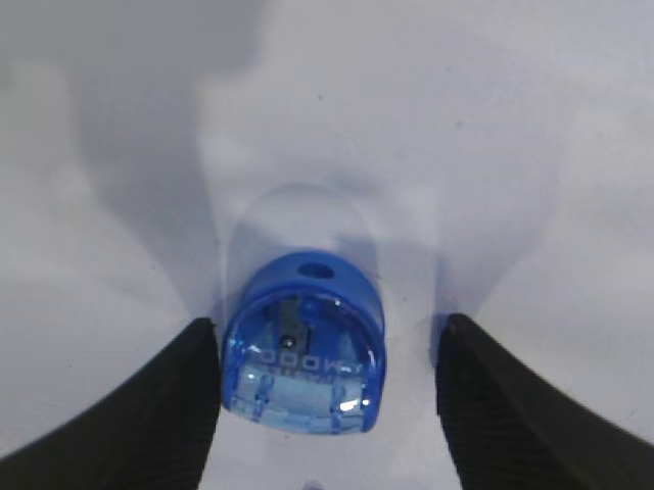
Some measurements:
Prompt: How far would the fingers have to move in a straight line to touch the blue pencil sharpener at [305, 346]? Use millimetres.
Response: 16 millimetres

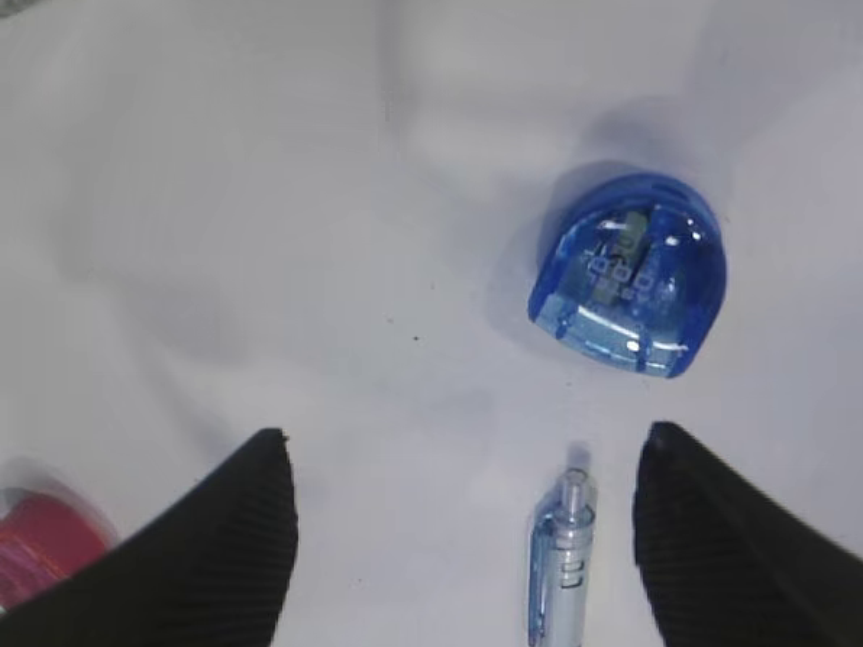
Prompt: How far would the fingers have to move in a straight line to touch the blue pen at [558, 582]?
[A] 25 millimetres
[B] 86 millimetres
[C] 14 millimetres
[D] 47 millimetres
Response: B

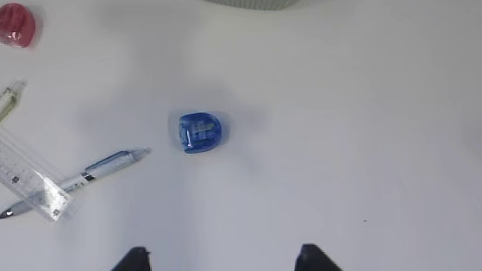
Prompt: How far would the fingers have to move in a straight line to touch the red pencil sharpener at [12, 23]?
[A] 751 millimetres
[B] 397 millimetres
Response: B

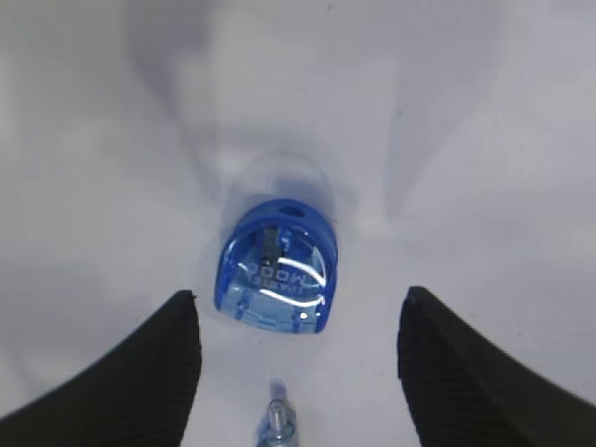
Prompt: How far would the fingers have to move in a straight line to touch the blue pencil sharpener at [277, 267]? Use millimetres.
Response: 16 millimetres

